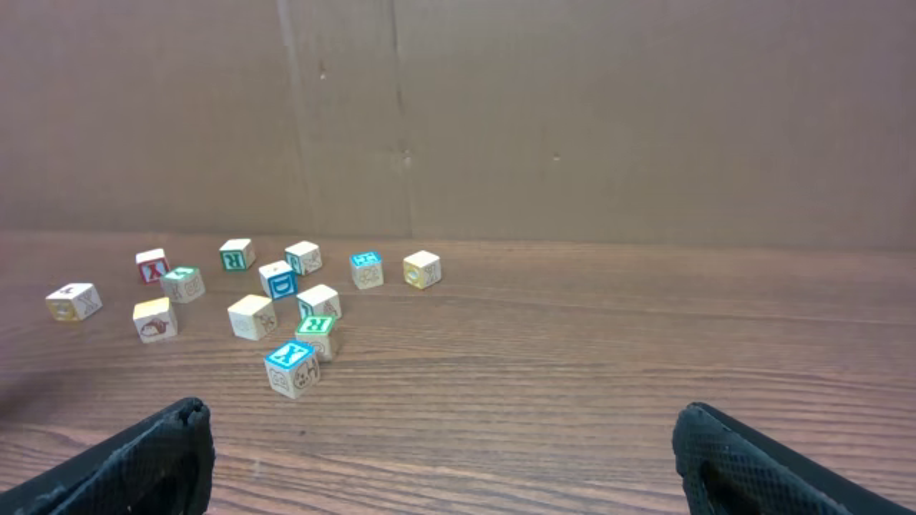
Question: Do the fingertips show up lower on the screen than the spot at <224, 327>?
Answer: yes

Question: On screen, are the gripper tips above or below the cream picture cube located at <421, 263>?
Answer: below

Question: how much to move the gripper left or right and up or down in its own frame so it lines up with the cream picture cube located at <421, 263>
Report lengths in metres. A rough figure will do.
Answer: left by 0.04 m, down by 0.15 m

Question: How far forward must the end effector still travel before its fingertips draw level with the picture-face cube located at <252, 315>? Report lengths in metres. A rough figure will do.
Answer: around 0.30 m

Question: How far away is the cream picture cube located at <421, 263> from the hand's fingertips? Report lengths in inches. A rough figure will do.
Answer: around 17 in

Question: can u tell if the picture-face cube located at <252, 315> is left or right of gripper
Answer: left

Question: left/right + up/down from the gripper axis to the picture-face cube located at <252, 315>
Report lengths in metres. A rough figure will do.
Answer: left by 0.19 m, down by 0.16 m

